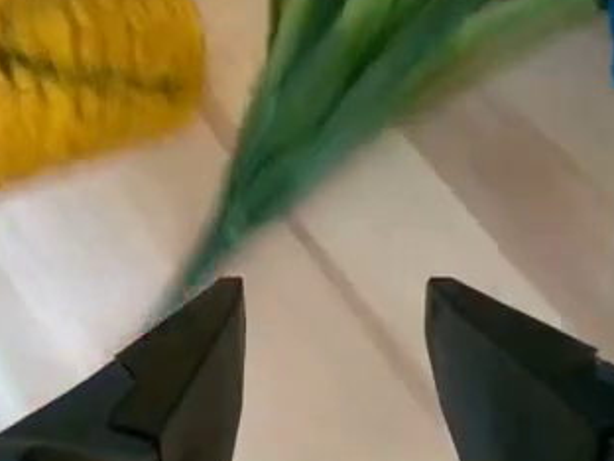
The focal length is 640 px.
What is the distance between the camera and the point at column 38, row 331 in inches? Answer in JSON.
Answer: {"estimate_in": 11.1}
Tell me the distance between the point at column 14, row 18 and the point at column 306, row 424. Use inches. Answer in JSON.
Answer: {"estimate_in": 5.8}
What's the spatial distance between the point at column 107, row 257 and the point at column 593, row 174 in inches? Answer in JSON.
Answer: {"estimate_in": 6.8}
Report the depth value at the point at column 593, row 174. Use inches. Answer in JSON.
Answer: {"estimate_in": 5.7}
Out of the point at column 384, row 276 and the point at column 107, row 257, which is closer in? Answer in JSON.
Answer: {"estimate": "point at column 384, row 276"}
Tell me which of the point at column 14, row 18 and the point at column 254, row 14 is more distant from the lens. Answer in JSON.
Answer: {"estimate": "point at column 254, row 14"}
